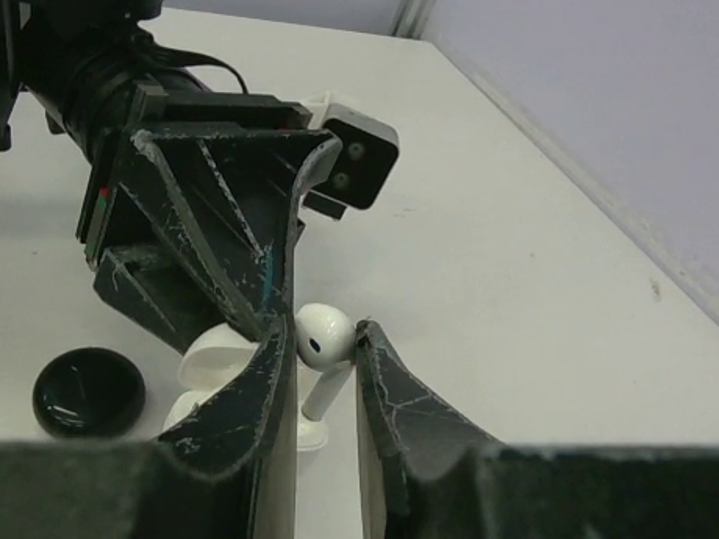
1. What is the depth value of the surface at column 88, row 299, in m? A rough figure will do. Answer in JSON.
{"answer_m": 0.33}
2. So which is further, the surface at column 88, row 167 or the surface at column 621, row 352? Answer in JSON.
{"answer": "surface at column 621, row 352"}
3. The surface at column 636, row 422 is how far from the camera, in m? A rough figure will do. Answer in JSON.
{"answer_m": 0.41}
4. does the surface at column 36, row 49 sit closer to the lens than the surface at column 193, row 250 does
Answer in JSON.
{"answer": false}
